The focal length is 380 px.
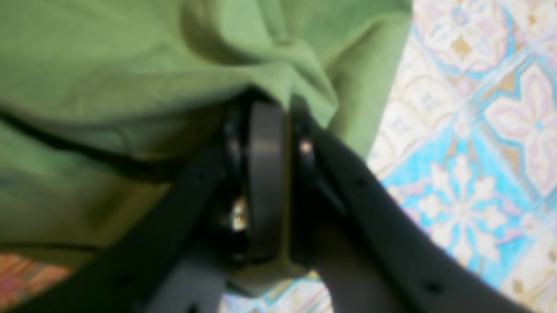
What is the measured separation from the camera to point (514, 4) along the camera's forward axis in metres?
0.274

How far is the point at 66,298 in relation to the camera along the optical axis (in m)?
0.054

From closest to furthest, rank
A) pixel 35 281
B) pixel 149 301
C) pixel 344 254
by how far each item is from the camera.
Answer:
1. pixel 149 301
2. pixel 344 254
3. pixel 35 281

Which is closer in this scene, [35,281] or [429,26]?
[35,281]

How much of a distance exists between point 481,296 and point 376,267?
1.5cm

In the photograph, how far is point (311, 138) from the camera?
0.095 meters

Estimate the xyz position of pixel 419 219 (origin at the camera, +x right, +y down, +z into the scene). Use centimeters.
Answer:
(7.6, 3.4, 21.0)

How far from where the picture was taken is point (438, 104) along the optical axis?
0.761 feet

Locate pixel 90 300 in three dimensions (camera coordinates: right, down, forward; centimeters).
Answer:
(-2.6, 2.0, 5.4)

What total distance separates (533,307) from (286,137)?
0.681ft

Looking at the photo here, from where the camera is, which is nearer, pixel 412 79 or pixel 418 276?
pixel 418 276

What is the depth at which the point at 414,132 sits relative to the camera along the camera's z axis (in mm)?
222

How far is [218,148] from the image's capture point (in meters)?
0.095

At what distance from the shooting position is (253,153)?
0.310 ft

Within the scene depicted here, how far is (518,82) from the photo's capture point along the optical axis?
10.12 inches

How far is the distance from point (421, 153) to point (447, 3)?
0.112 m

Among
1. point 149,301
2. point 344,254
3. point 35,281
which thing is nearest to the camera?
point 149,301

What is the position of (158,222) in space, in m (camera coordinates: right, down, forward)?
(-0.022, 0.012, 0.072)

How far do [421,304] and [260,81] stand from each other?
0.075 metres

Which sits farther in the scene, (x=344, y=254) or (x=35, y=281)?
(x=35, y=281)

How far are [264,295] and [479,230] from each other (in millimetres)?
130

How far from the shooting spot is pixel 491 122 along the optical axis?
0.241 metres

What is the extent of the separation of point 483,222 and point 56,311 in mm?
226
